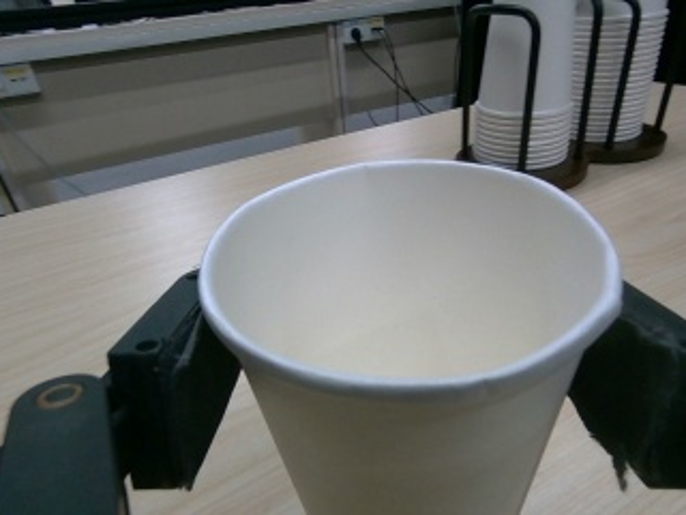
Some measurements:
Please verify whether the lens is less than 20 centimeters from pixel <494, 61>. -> No
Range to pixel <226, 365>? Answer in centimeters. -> Approximately 9.0 centimeters
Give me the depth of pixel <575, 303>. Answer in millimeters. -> Approximately 79 millimeters
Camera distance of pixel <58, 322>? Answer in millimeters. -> Approximately 264 millimeters
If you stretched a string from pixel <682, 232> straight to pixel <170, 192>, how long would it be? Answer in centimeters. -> Approximately 40.0 centimeters
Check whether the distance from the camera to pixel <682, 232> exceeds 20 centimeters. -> Yes
